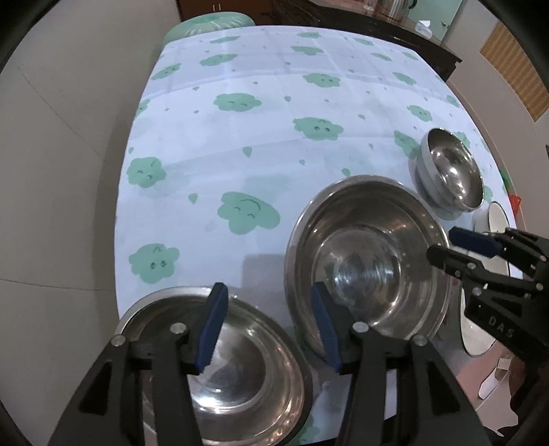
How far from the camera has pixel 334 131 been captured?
0.251 m

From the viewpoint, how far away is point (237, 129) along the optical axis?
0.821ft

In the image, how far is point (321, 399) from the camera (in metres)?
0.173

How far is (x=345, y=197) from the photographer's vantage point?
0.181 metres

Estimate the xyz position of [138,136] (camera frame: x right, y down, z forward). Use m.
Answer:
(-0.199, -0.151, 0.251)

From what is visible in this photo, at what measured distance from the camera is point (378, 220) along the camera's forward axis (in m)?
0.205

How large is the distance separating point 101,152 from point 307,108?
2.016 ft

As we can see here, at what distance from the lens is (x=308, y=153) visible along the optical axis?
0.796ft

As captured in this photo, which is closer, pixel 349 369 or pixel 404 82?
pixel 349 369

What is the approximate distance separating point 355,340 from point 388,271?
0.172 meters

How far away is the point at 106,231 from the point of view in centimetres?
48.2

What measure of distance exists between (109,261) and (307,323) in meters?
0.587

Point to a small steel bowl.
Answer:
(452,168)

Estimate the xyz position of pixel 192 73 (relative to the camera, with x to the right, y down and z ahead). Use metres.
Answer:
(-0.140, -0.297, 0.285)

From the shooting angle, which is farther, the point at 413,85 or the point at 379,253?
the point at 413,85

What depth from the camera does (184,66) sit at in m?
0.294

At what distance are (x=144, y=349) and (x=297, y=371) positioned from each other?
0.118m

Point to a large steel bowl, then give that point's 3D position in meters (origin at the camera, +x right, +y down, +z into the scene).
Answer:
(377, 219), at (0.118, -0.016, 0.204)

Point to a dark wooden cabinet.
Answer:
(394, 31)

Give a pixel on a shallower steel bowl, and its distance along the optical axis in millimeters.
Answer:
(257, 349), 176 millimeters

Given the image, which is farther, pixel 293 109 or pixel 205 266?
pixel 293 109
